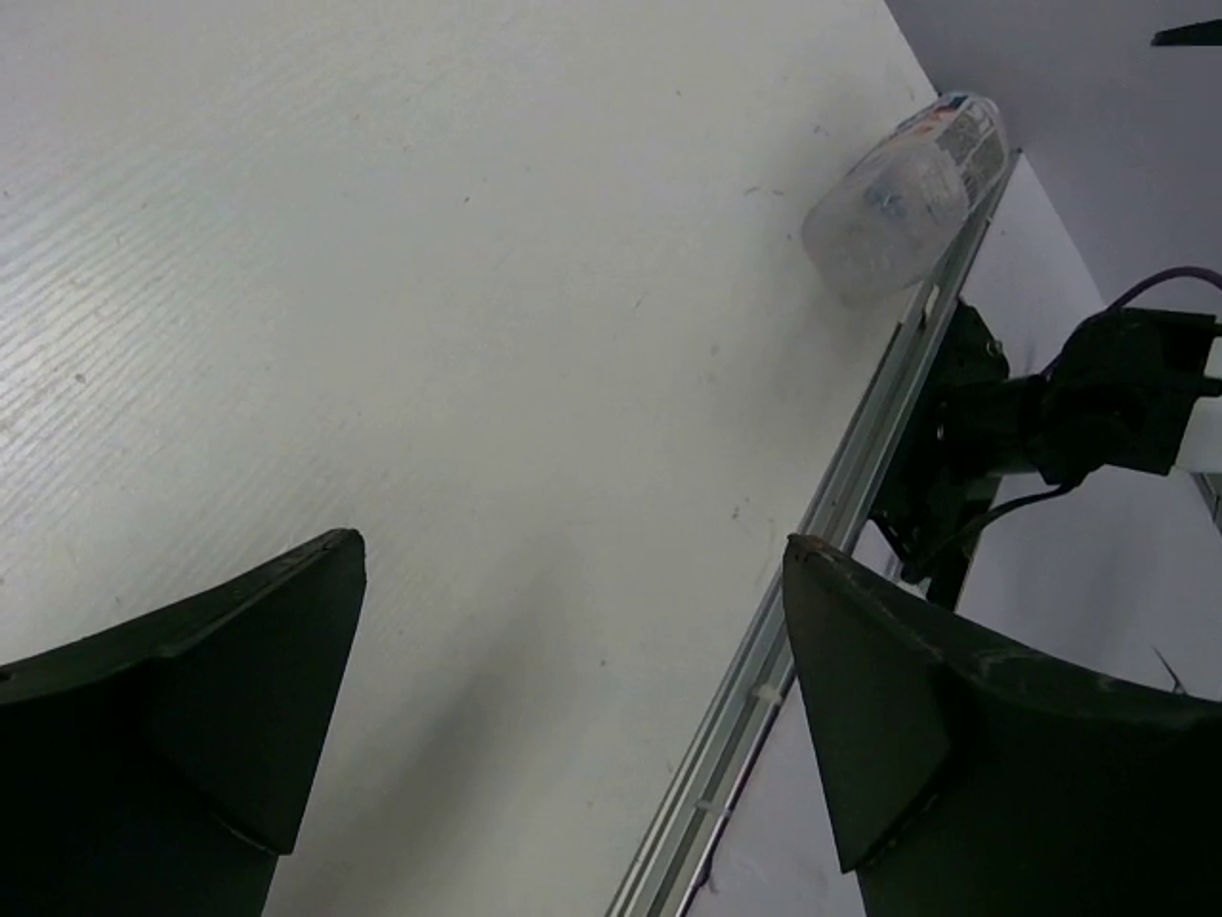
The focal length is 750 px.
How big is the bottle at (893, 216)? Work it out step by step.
True size ≈ 15.6 cm
Endpoints: (827, 283), (997, 113)
Size in pixels = √((997 - 827)² + (283 - 113)²) = 240 px
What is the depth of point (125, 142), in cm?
24.7
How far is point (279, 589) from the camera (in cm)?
11.3
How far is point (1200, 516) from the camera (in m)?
0.810
